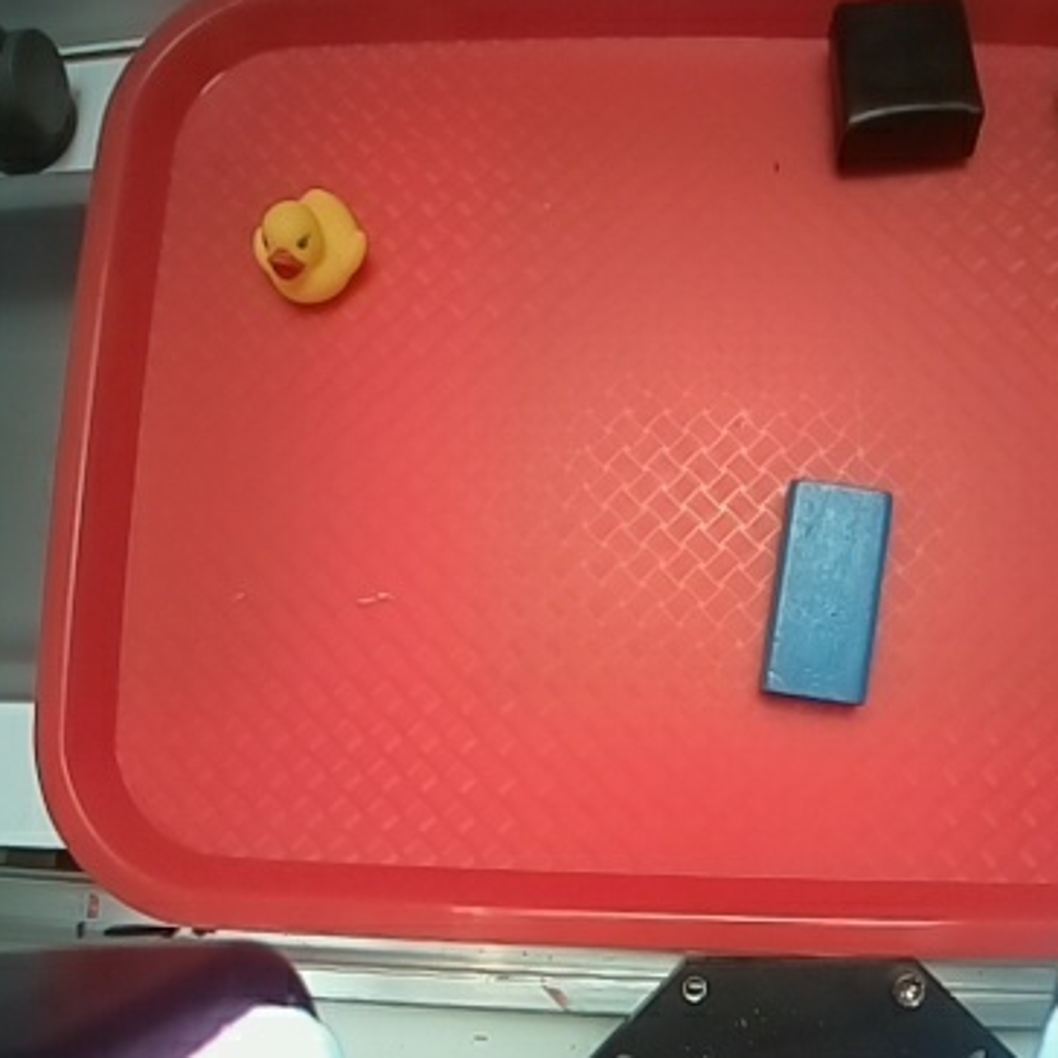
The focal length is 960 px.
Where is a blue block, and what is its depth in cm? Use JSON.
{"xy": [824, 591], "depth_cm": 26.9}
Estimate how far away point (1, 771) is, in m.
0.30
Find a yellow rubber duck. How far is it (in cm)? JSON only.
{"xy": [306, 248], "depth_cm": 27.8}
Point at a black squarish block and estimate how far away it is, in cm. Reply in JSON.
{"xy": [908, 79], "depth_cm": 27.4}
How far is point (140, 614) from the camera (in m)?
0.29
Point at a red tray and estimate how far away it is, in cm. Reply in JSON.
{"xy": [736, 890], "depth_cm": 27.2}
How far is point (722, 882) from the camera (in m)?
0.28
